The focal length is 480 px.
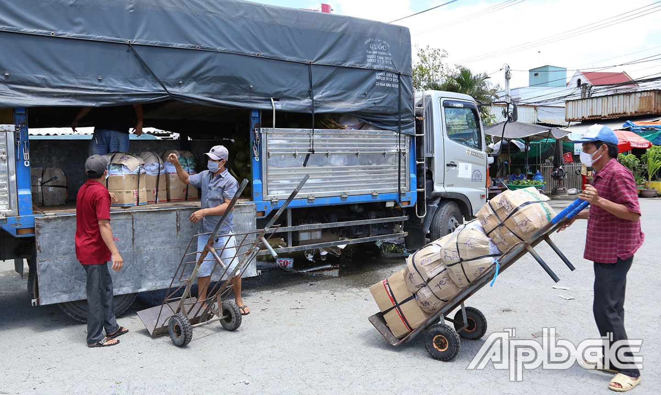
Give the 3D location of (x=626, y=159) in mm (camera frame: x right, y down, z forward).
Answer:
(11974, -1533, 19359)

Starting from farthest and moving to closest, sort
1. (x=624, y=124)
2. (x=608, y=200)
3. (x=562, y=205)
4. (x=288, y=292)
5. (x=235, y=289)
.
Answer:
1. (x=624, y=124)
2. (x=562, y=205)
3. (x=288, y=292)
4. (x=235, y=289)
5. (x=608, y=200)

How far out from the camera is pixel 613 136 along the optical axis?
3566 mm

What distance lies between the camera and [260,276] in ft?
23.2

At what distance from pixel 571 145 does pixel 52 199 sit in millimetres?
21922

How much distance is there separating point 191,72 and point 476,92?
15419 millimetres

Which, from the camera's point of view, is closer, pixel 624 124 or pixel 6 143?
pixel 6 143

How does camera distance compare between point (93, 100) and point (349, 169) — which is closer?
point (93, 100)

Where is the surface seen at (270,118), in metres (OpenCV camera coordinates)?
(-0.79, -1.04, 6.34)

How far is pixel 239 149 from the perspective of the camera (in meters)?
6.65

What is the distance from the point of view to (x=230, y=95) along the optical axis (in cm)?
550

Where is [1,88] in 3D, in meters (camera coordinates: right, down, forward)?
(-2.95, -0.98, 4.29)

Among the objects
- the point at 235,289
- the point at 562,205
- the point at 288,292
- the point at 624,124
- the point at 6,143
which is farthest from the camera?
the point at 624,124

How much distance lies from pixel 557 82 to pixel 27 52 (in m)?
50.4

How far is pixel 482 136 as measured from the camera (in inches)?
320

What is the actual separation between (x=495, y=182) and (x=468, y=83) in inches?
171

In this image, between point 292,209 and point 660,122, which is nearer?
point 292,209

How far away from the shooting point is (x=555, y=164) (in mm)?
17875

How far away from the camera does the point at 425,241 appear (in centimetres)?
782

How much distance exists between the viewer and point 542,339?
14.2 ft

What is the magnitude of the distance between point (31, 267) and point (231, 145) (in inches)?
119

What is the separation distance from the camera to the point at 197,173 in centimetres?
568

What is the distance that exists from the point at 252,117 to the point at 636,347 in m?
4.47
